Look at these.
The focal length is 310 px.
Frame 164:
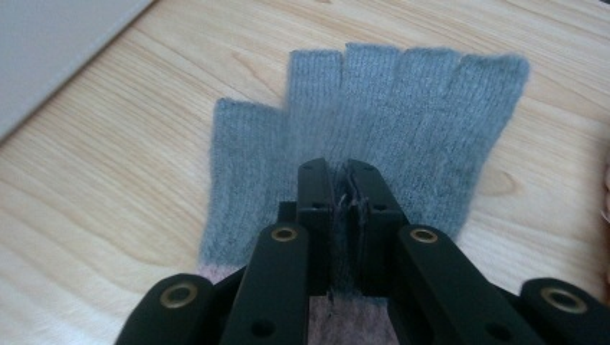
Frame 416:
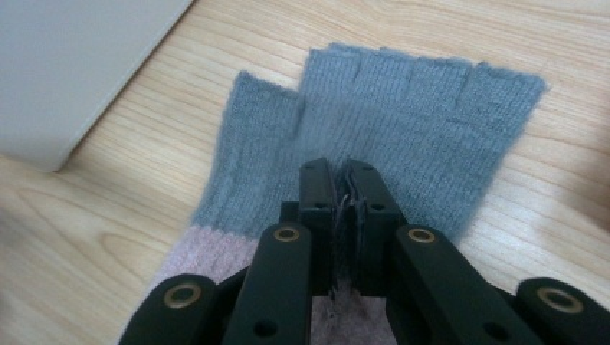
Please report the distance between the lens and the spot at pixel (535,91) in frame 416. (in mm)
118
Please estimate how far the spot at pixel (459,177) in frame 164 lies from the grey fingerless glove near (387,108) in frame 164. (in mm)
37
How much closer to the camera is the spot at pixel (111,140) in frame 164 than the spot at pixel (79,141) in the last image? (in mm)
21
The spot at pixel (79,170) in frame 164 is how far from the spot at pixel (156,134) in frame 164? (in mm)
32
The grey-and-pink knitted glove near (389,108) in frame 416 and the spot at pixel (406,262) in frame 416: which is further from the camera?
grey-and-pink knitted glove near (389,108) in frame 416
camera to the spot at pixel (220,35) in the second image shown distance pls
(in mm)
173
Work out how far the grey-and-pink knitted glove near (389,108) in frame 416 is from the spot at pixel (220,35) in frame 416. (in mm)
107
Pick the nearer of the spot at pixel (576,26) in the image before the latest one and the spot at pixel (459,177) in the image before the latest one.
spot at pixel (459,177) in the image before the latest one
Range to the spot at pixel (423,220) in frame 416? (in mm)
109
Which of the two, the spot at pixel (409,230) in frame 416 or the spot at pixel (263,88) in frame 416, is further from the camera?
spot at pixel (263,88) in frame 416
